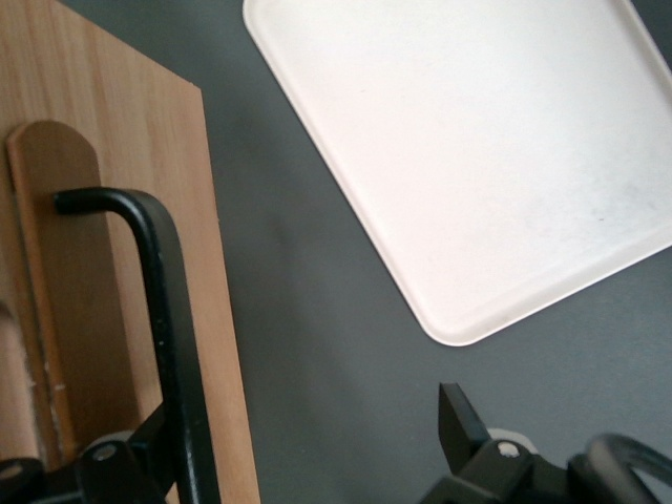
**Question:** If I'm looking through this camera, how far away is the surface at (456, 109)?
**Answer:** 0.352 m.

**Question:** From this vantage point, how far off is the surface at (51, 207)?
**Answer:** 0.124 m.

**Question:** Depth of the surface at (267, 258) from the viewer?
**Answer:** 0.401 m.

**Question:** How far does the surface at (344, 412) sit from the surface at (456, 109)?
**Answer:** 0.306 m.

**Question:** Need depth of the surface at (633, 106) from the camera.
**Answer:** 0.327 m.

**Question:** i need the depth for the surface at (383, 123)
**Answer:** 0.364 m.

**Question:** From the camera, how far is the surface at (344, 412)?
**Answer:** 0.405 m.

**Question:** Guess how far the surface at (602, 148) is from the lens.
**Answer:** 0.335 m.

